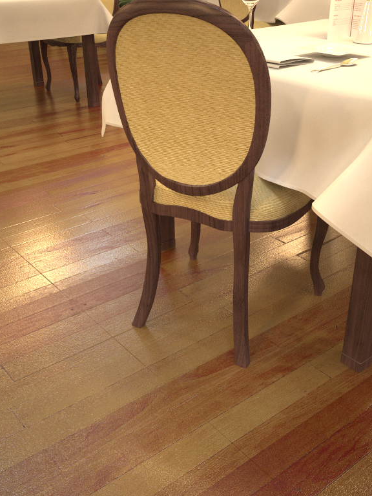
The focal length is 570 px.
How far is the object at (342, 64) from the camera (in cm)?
151.1
